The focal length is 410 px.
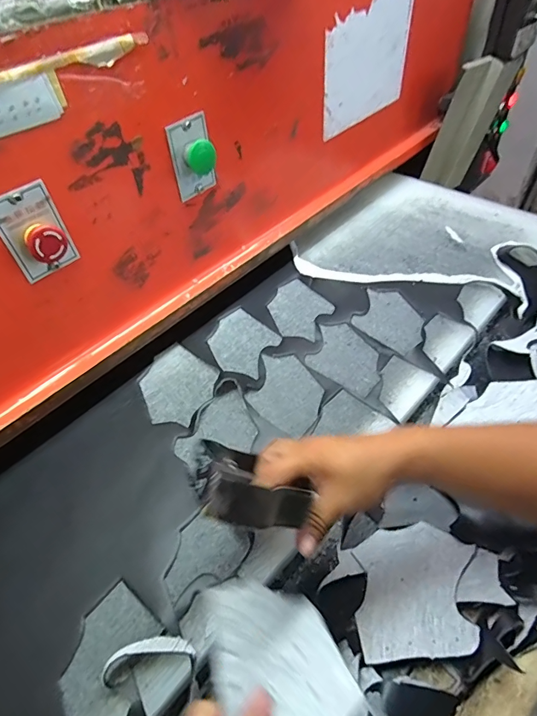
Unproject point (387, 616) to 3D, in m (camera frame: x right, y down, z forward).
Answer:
(0.116, 0.251, 0.397)

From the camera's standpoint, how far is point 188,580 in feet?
1.37

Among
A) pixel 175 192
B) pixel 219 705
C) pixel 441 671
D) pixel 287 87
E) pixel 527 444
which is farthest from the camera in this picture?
pixel 287 87

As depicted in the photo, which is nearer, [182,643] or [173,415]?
[182,643]

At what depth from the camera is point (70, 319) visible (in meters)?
0.49

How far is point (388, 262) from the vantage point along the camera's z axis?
0.74m

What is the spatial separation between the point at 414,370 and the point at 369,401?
0.285 feet

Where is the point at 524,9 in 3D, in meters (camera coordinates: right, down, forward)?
(0.545, -0.744, 0.875)

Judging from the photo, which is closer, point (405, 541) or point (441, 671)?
point (441, 671)

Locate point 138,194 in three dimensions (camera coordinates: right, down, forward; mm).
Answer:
(-153, -192, 483)

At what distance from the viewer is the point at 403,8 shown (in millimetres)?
671

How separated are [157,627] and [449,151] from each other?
1075 millimetres

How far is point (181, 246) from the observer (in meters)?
0.57

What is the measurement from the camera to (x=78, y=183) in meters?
0.43

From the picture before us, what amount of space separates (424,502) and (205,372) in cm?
33.0

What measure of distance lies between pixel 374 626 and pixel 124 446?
13.70 inches

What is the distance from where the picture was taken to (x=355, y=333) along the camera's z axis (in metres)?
0.63

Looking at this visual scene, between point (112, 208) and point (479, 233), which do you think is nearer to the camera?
point (112, 208)

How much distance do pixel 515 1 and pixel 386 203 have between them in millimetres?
500

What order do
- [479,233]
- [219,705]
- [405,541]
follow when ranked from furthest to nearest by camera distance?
1. [479,233]
2. [405,541]
3. [219,705]

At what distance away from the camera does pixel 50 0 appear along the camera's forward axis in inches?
13.87

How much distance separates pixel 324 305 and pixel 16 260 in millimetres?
432

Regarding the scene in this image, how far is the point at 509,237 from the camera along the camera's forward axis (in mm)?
768
